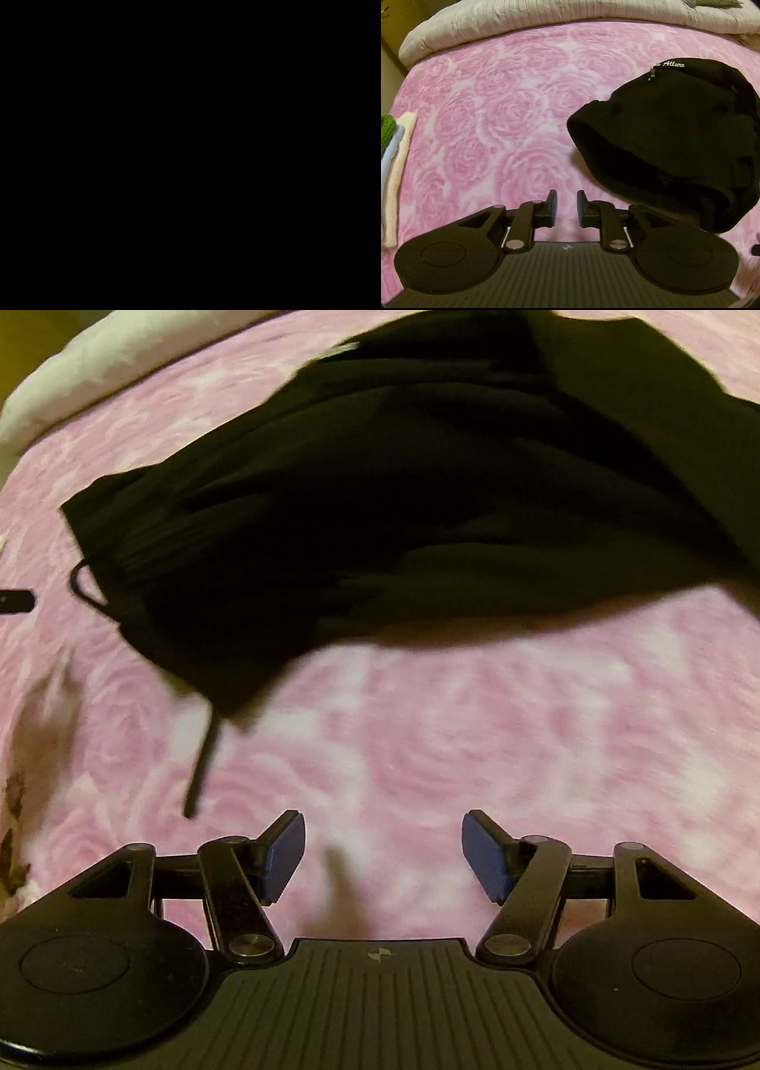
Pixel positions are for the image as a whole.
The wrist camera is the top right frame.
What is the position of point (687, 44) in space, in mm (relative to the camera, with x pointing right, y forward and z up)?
(339, 344, 304)

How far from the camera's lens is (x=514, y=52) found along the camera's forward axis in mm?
360

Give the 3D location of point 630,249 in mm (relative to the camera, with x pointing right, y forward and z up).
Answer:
(25, 59, -38)

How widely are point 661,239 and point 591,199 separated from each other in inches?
5.88

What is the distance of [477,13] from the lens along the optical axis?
1.166 feet

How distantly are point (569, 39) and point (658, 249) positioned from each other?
1.428 ft

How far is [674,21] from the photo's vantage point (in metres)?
0.389

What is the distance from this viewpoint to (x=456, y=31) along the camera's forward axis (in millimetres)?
381

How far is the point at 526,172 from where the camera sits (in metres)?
0.229

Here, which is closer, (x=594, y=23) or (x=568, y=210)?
(x=568, y=210)

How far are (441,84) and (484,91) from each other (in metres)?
0.169

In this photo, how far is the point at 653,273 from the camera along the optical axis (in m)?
0.042

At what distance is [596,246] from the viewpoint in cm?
6.2

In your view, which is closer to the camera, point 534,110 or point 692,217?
point 692,217

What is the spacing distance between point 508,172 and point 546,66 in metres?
0.222

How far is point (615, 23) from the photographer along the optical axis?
38.6cm

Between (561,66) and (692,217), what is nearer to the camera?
(692,217)
